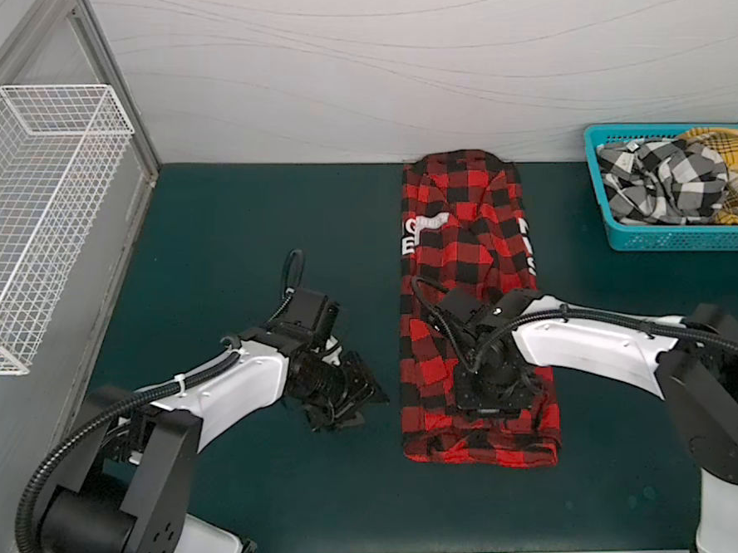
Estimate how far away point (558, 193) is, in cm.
126.2
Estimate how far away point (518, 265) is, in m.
1.070
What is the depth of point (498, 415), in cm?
80.7
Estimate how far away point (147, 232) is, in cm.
113.9
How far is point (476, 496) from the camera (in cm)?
83.6
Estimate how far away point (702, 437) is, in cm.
50.0
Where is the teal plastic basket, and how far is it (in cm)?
(597, 134), 117.1 cm
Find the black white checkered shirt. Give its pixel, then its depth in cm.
(656, 179), 111.5 cm
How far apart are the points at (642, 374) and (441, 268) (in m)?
0.540
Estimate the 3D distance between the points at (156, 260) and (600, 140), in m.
0.858
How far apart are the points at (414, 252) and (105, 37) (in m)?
0.651
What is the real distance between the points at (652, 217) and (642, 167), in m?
0.110
